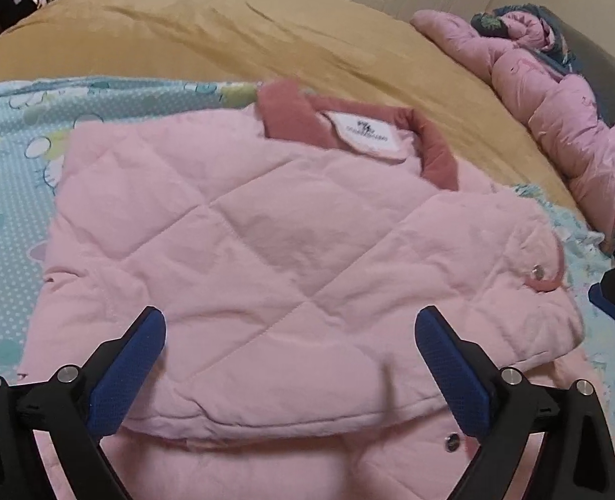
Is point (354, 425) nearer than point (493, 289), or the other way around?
point (354, 425)

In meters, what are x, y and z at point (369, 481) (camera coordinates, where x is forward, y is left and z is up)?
(0.140, -0.038, -0.136)

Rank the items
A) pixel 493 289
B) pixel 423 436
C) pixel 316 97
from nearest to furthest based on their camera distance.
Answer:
1. pixel 423 436
2. pixel 493 289
3. pixel 316 97

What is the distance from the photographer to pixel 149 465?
11.1cm

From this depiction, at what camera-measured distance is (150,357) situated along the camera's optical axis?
94 mm

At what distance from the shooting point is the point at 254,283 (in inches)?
5.55

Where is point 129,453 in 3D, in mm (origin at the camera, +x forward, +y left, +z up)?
(109, 85, -104)

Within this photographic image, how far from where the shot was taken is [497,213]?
23.5cm

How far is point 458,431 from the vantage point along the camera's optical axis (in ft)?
0.57

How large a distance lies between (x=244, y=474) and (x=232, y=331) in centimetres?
8.2

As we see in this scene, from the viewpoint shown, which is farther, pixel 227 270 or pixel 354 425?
pixel 227 270

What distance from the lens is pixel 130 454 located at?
0.358 feet

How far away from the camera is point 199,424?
106 millimetres

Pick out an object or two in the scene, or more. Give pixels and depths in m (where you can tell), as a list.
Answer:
- tan bedspread [238,27]: 0.470 m
- pink quilted jacket [279,258]: 0.152 m
- bunched pink puffy garment [553,107]

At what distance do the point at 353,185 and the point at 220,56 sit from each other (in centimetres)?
33.9

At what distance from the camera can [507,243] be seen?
0.728ft

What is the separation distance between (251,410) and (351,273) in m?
0.08

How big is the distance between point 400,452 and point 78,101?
425 millimetres
